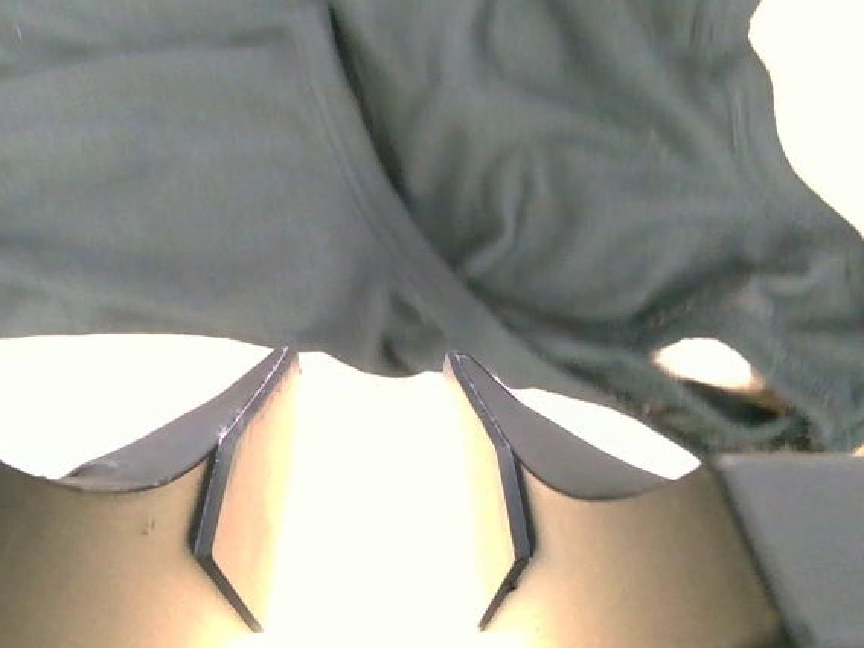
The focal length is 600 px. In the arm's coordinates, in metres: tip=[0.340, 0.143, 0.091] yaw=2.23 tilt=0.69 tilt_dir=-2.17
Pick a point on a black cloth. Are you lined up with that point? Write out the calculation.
Black cloth: pixel (384, 147)
Where the gripper would land if lowered straight down: (420, 295)
Offset right in the picture ~ -0.013 m
Offset up in the picture ~ 0.053 m
Picture right, in the arm's axes = (cos(yaw), sin(yaw)) = (cos(2.23), sin(2.23)) = (-0.612, 0.790)
Picture up, in the arm's axes = (-sin(yaw), cos(yaw)) = (-0.790, -0.612)
Move = offset right * picture right + offset up * picture up = -0.013 * (-0.612, 0.790) + 0.053 * (-0.790, -0.612) = (-0.034, -0.043) m
Target = tip + move = (0.340, 0.143) + (-0.034, -0.043) = (0.306, 0.100) m
Length of the move = sqrt((-0.034)**2 + (-0.043)**2) = 0.055 m
Lined up (within 0.02 m)? 0.055 >= 0.02, so no
